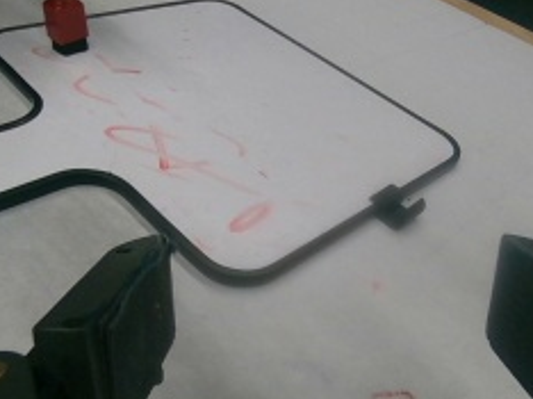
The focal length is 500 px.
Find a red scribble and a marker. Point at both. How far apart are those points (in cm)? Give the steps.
Red scribble: pixel (256, 213), depth ≈ 19.1 cm
Marker: pixel (64, 10), depth ≈ 23.0 cm
Gap across the image ≈ 13.5 cm
Depth gap = 23.0 - 19.1 = 3.9 cm
Straight-line distance = √(gap across the image² + depth gap²) = √(13.5² + 3.9²) = 14.1 cm
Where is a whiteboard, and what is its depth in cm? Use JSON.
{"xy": [201, 117], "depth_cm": 22.9}
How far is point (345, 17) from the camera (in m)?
0.363
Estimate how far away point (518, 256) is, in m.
0.094
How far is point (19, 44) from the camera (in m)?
0.245
